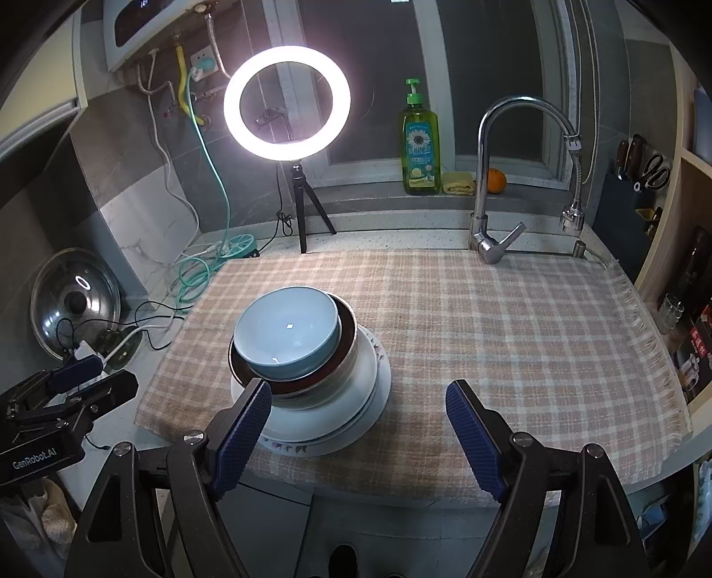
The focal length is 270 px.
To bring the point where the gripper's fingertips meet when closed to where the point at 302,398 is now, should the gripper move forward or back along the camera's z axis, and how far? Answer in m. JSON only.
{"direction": "forward", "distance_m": 0.117}

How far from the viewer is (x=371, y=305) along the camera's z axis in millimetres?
439

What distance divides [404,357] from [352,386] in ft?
0.340

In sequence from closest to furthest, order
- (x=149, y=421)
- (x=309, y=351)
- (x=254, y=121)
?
(x=309, y=351) < (x=149, y=421) < (x=254, y=121)

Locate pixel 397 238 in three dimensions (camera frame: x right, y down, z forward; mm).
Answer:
(96, -167, 639)

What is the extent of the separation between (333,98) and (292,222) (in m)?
0.352

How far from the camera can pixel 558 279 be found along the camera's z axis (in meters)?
0.415

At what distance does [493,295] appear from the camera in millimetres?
417

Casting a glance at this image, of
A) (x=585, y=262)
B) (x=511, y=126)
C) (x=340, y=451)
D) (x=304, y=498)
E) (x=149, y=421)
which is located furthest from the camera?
(x=304, y=498)

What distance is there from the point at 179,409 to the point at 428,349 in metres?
0.396

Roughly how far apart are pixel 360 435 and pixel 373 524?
887 millimetres

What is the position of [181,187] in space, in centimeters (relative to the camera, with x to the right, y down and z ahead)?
(-54.2, -37.5, 66.0)

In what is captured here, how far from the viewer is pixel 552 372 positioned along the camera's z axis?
0.301 m

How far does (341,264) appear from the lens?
54.0 cm

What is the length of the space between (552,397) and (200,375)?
524 mm

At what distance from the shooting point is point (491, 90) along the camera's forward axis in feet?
1.580

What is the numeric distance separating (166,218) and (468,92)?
89.7cm

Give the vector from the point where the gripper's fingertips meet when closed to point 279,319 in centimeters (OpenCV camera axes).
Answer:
(-8.5, -2.5, 15.8)

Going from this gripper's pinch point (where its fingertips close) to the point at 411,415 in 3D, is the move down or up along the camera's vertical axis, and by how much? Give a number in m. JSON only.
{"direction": "down", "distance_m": 0.090}

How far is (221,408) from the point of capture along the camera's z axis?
345 millimetres

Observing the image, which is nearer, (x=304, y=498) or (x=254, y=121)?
(x=254, y=121)

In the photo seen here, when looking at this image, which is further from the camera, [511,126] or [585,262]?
[511,126]

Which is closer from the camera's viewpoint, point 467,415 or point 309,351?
point 467,415

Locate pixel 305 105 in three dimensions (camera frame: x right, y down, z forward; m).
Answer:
(-0.136, -0.540, 0.573)

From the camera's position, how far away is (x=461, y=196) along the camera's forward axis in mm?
588

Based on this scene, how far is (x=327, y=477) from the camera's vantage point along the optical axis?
0.269 meters

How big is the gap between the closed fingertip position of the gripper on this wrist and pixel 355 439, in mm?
172
